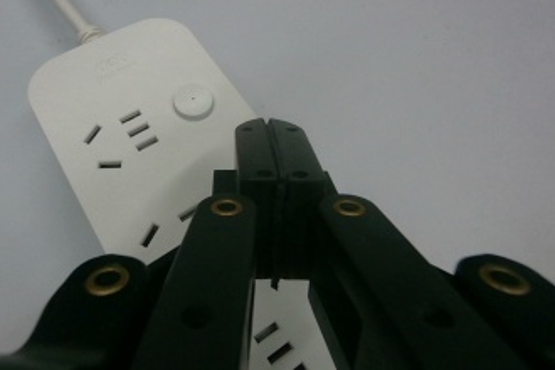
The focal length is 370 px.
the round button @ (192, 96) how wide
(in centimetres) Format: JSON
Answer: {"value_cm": 1.4}
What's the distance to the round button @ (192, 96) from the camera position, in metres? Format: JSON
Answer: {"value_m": 0.132}
